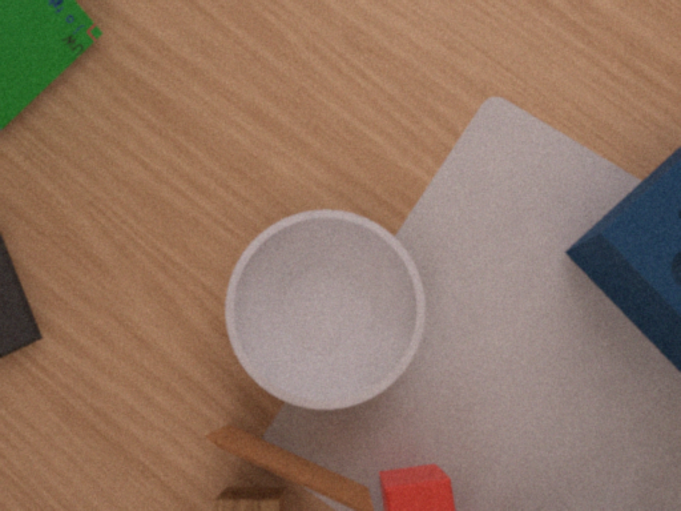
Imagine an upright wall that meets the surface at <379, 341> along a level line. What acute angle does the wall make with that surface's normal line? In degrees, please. 37 degrees
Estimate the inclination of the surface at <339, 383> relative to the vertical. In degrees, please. 44 degrees
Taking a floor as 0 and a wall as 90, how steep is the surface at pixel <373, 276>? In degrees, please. 36 degrees
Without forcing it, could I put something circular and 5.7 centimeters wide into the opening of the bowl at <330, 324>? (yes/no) yes
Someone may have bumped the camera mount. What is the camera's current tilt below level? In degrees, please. 79 degrees
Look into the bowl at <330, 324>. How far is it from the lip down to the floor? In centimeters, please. 2.6 centimeters
